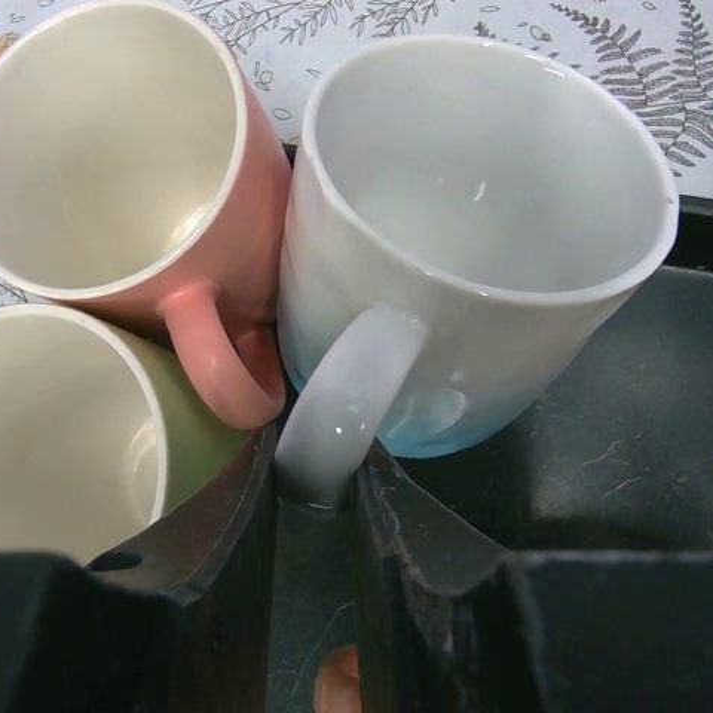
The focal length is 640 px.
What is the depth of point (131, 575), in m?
0.069
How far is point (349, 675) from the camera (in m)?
0.160
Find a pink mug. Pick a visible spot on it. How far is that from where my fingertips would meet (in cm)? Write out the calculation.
Where the fingertips would meet: pixel (313, 443), depth ≈ 14.9 cm
Pink mug: pixel (119, 164), depth ≈ 20.5 cm
Ahead = object depth - fingertip depth = 20.5 - 14.9 = 5.6 cm
Right of the fingertips ≈ -6.2 cm
Down from the fingertips ≈ -8.2 cm
Distance = √(ahead² + right² + down²) = √(5.6² + (-6.2)² + (-8.2)²) = 11.7 cm
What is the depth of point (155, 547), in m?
0.080
